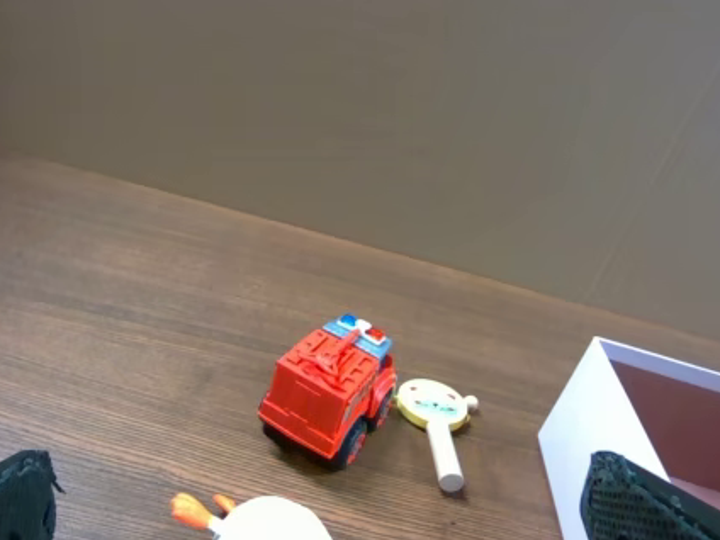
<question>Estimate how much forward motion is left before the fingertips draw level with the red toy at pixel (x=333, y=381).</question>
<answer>I'd say 17.3 cm.</answer>
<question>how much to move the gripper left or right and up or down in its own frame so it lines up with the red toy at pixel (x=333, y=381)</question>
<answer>The gripper should go 0.6 cm to the right and 10.6 cm down.</answer>
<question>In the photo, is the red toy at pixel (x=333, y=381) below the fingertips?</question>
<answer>No.</answer>
